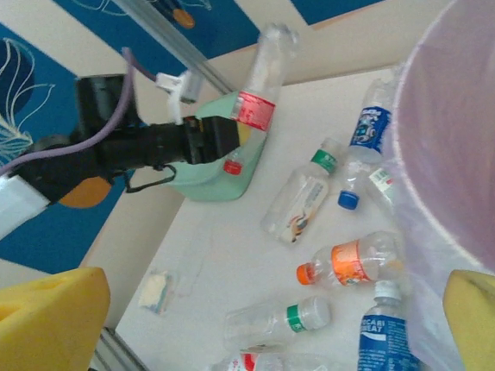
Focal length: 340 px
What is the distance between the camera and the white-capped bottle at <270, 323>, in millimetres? Roughly 470 mm.
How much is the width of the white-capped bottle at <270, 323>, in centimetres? Roughly 6.4 cm.
